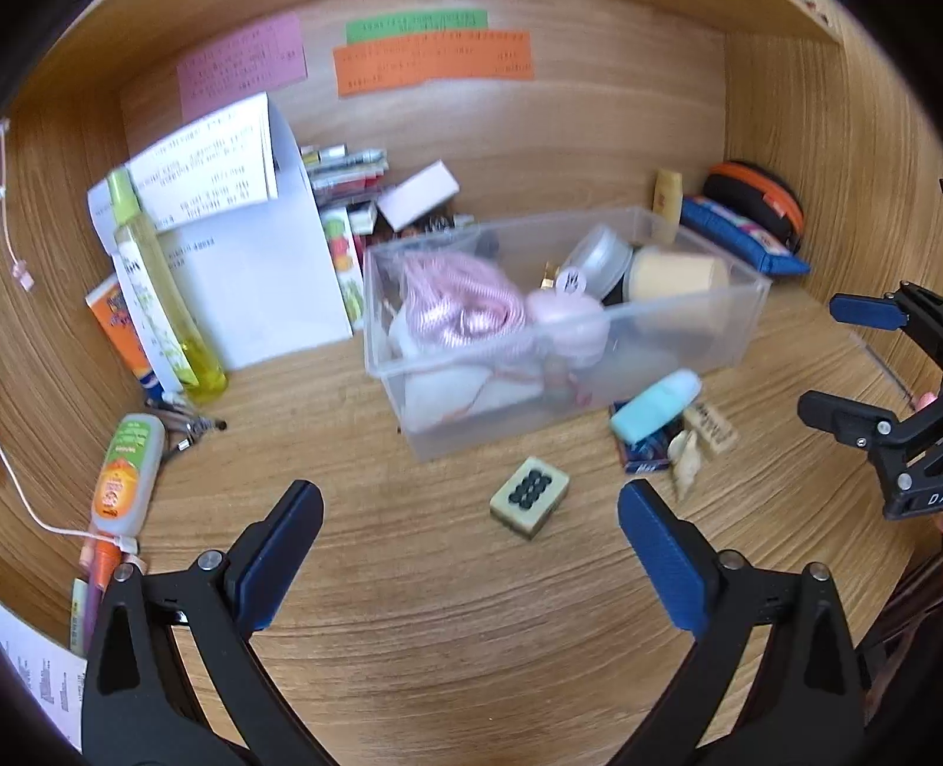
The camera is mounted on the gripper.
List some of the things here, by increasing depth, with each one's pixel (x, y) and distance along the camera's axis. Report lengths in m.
wooden domino: [524, 503], 0.157 m
clear plastic bin: [444, 401], 0.173 m
dark blue small box: [649, 455], 0.178 m
wooden domino: [715, 431], 0.178 m
pink yarn bundle: [452, 300], 0.189 m
blue pouch: [744, 238], 0.294 m

